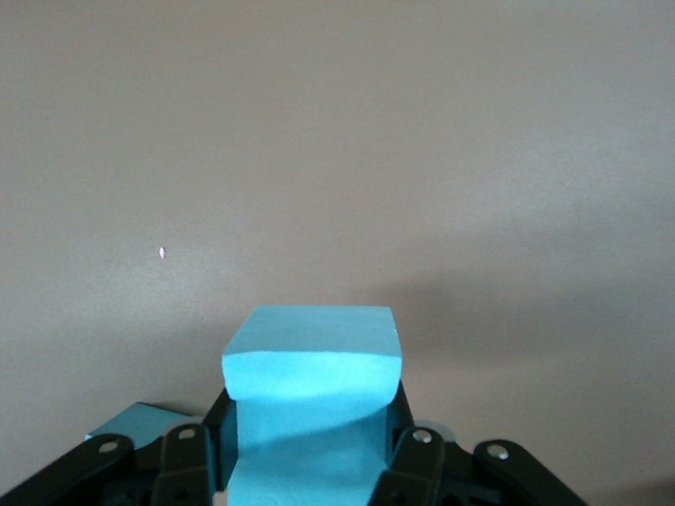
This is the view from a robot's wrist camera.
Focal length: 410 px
Operator: Camera distance of the point at (92, 95)?
[A] 0.172 m
[B] 0.331 m
Robot: [B]
Operator: Find which of the point at (302, 491) and the point at (324, 201) lies farther from the camera.
[A] the point at (324, 201)
[B] the point at (302, 491)
Robot: [A]
Operator: What is the depth value of the point at (236, 233)?
[A] 1.025 m
[B] 1.819 m
[C] 0.326 m
[D] 0.578 m
Robot: [C]
Operator: Camera-to-point at (78, 305) range?
[A] 1.001 m
[B] 0.331 m
[C] 0.575 m
[D] 0.190 m
Robot: [B]
Operator: Give me the range from the camera to the point at (601, 345).
[A] 1.217 m
[B] 0.160 m
[C] 0.314 m
[D] 0.618 m
Robot: [C]
Operator: how far away is the point at (601, 345) from the point at (302, 491)
[A] 0.513 m
[B] 0.277 m
Robot: [B]
